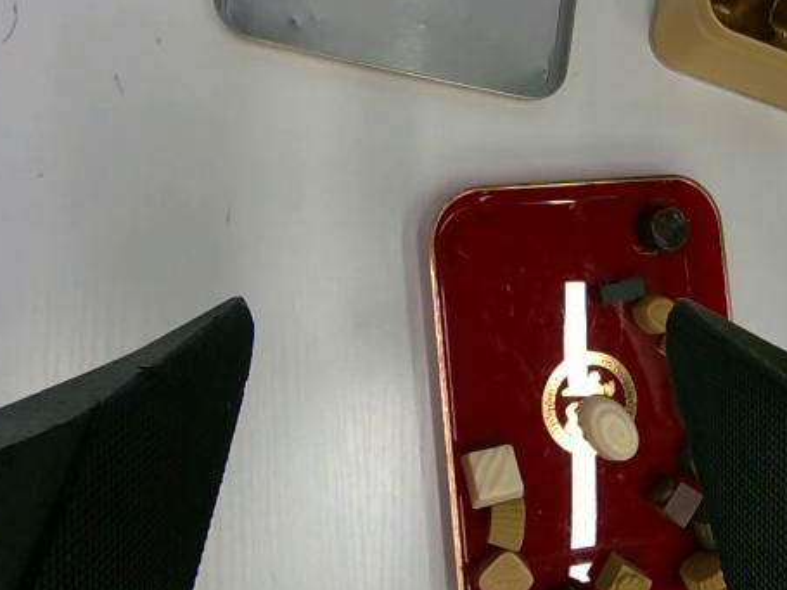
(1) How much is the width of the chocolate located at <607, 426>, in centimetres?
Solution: around 2.5 cm
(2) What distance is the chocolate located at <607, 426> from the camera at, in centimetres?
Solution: around 35.6 cm
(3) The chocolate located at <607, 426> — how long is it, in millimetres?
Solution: around 40 mm
